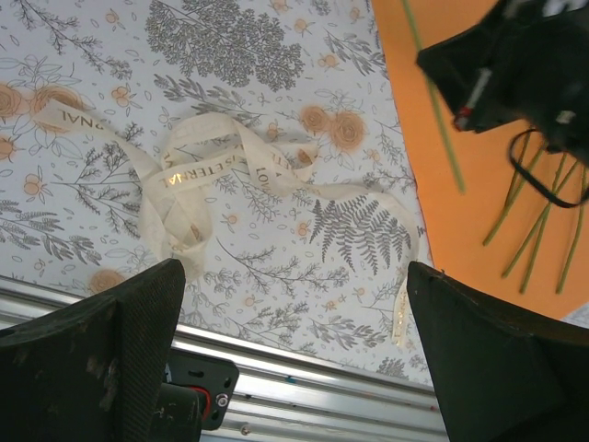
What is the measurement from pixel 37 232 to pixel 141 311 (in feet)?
0.877

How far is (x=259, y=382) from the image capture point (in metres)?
0.395

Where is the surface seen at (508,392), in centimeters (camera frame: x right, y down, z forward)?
(4.7, 3.7, 7.7)

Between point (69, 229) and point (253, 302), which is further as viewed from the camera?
point (253, 302)

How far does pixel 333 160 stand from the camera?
1.328 ft

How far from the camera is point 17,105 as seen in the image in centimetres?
29.8

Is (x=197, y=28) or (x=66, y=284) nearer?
(x=66, y=284)

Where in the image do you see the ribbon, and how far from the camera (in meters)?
(198, 170), 0.342 meters

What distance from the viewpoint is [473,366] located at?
0.302ft

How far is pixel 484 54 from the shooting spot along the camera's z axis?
0.245 m

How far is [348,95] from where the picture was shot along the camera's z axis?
1.329ft

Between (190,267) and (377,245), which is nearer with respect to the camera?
(190,267)

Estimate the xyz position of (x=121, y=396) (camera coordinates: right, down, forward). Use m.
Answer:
(-0.046, 0.048, 0.097)

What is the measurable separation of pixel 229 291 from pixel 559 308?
527 millimetres

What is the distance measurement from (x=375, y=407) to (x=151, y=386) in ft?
1.350

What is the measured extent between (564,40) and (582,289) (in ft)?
1.764

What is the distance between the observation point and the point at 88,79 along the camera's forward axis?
1.033 ft

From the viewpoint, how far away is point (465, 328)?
96 mm
